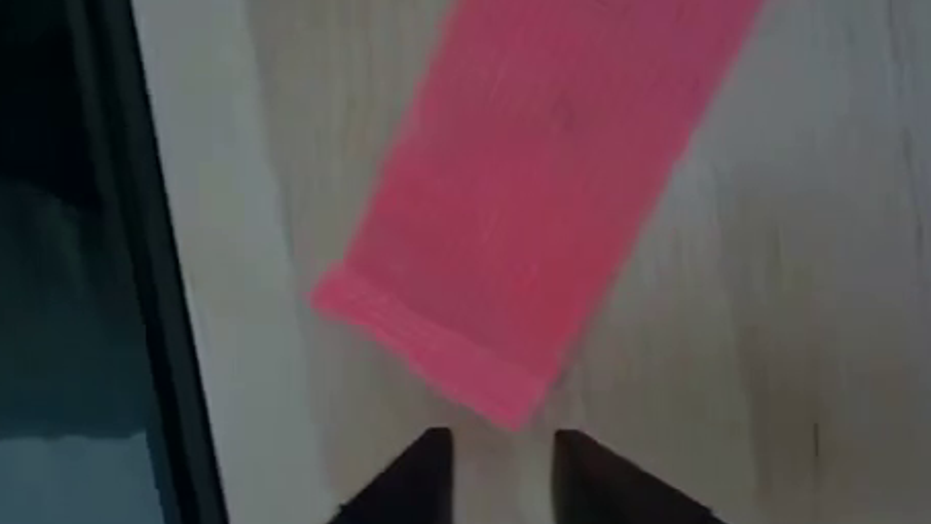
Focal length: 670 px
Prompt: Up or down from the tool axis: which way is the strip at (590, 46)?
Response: You'd move up.

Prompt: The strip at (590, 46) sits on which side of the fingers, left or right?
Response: It's right for the strip at (590, 46).

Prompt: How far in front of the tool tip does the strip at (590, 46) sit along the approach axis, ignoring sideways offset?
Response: Around 23 mm to go.

